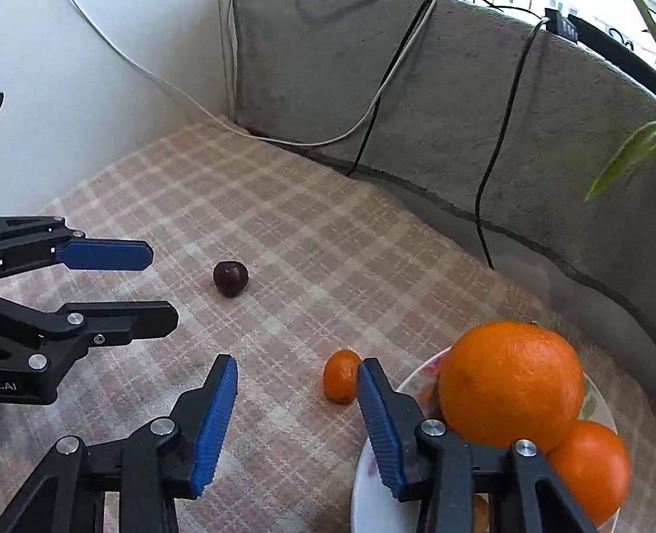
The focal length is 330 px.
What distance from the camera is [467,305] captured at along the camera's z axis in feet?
0.747

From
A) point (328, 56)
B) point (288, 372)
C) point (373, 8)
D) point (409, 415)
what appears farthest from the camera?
point (328, 56)

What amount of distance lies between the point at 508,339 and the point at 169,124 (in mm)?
429

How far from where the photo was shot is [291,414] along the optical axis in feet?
0.545

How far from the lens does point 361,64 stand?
10.06 inches

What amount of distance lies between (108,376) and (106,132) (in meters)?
0.296

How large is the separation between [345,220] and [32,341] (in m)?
0.240

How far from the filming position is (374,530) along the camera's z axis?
10.5 cm

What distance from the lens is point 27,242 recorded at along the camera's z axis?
0.117 metres

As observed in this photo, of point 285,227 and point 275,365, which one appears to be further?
point 285,227

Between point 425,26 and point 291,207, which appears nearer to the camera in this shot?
point 425,26

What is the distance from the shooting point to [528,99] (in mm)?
180

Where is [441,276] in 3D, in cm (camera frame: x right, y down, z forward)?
(8.9, 0.7, 24.5)

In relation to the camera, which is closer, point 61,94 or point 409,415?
point 409,415

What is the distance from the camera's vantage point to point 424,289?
0.769 ft

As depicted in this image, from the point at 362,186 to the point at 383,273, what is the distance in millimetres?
107

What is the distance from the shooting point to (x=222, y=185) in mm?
300

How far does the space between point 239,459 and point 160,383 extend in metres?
0.067

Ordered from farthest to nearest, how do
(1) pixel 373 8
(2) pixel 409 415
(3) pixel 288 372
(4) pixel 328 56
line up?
1. (4) pixel 328 56
2. (1) pixel 373 8
3. (3) pixel 288 372
4. (2) pixel 409 415

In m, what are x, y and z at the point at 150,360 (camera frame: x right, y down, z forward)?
(-0.110, 0.059, 0.176)

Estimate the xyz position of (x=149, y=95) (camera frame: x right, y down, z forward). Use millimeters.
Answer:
(-211, -215, 316)

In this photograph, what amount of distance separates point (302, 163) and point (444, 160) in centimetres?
14.7

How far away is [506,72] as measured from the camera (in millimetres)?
180
